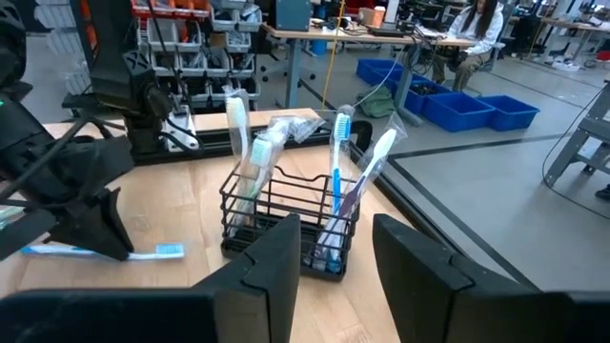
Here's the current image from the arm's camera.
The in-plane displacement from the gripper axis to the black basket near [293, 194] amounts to 3.2 cm left and 15.3 cm down.
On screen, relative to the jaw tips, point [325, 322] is lower.
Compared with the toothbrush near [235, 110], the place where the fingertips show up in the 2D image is lower.
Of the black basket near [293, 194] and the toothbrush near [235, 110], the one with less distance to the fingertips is the toothbrush.
